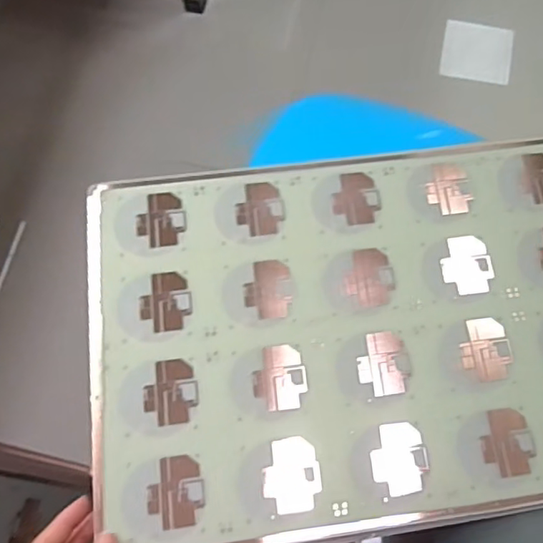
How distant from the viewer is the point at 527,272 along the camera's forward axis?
47.9cm

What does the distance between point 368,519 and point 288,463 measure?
0.249ft

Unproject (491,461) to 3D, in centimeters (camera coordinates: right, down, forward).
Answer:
(17.6, 15.2, 41.5)

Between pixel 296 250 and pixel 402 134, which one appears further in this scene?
pixel 402 134

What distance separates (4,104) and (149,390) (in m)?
0.838

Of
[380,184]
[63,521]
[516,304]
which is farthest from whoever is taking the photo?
[380,184]

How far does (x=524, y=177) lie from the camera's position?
0.519m

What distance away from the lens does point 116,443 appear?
17.89 inches

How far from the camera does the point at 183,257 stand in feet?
1.705

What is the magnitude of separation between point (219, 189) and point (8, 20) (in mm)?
783

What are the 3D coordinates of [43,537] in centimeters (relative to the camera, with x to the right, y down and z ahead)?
(-15.8, 19.0, 40.7)

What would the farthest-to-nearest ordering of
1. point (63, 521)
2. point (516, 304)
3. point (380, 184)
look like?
point (380, 184)
point (516, 304)
point (63, 521)

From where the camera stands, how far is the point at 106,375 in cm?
48.2

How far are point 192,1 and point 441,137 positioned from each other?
0.837 m

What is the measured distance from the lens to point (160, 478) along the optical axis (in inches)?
17.27

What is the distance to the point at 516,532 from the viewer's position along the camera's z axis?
0.401m

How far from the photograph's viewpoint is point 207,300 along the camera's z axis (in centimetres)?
50.2

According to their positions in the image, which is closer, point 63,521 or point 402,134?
point 63,521

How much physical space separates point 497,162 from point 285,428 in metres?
0.316

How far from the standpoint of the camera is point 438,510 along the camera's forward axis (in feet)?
1.334

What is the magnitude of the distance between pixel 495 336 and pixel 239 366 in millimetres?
217

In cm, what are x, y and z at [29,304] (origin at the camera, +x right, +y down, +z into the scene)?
(-42.3, 7.2, 110.9)
